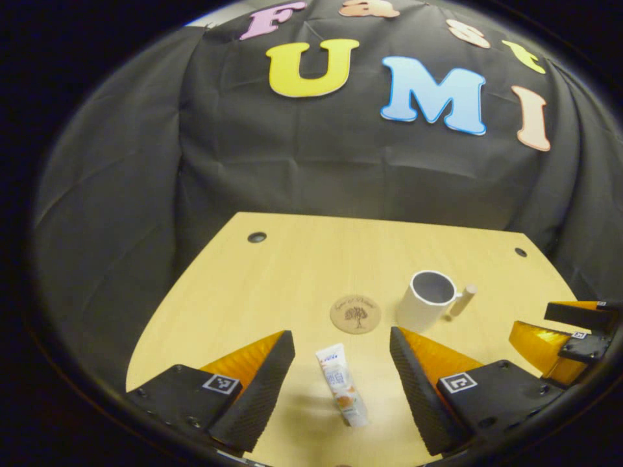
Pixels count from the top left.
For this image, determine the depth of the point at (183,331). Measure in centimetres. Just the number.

31.7

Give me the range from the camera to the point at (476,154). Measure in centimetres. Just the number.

48.3

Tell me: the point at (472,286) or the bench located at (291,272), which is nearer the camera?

point at (472,286)

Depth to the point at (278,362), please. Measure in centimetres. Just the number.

9.8

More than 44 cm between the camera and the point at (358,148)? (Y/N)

Y

